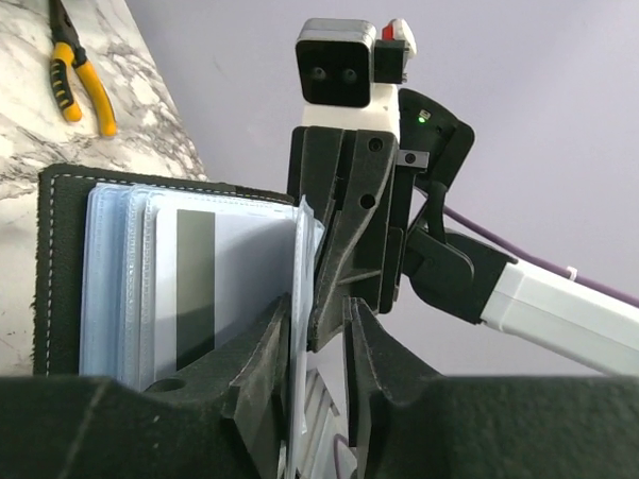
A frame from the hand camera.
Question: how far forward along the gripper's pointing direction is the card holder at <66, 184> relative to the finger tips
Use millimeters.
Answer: Approximately 10 millimetres

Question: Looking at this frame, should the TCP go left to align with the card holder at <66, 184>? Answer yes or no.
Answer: Yes

